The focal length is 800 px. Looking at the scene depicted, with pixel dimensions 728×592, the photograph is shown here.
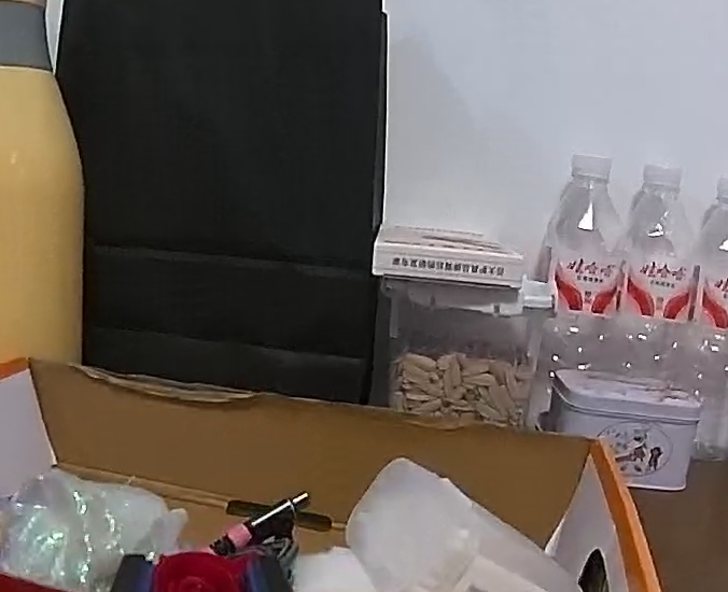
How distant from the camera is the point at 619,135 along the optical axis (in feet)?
2.113

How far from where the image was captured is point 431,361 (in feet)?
1.793

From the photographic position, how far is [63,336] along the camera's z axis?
1.595 feet

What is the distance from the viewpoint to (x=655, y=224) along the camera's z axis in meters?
0.625

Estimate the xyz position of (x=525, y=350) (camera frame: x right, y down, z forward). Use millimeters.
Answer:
(110, 35, 539)

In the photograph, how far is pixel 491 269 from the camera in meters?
0.506

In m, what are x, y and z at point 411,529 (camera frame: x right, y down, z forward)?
(0.019, 0.083, 0.281)

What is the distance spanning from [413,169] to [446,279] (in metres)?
0.180

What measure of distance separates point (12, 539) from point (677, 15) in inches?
25.18

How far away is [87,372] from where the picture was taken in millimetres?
433

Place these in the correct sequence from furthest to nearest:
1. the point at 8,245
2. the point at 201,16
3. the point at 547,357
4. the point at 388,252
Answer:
the point at 547,357 → the point at 201,16 → the point at 388,252 → the point at 8,245

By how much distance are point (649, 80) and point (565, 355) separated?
0.807 feet

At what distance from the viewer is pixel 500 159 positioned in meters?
0.656

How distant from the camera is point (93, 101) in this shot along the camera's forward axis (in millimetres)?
573

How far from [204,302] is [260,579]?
47.1 centimetres

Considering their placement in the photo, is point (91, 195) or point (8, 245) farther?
point (91, 195)

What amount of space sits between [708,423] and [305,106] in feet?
1.304

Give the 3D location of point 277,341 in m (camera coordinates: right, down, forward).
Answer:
(-0.061, 0.032, 0.566)

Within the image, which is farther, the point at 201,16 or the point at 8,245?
the point at 201,16

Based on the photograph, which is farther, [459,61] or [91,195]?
[459,61]

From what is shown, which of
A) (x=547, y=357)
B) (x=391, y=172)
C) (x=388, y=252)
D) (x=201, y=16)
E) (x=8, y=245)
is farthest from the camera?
(x=391, y=172)

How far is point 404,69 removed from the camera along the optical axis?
653 mm

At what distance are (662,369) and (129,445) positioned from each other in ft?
1.350
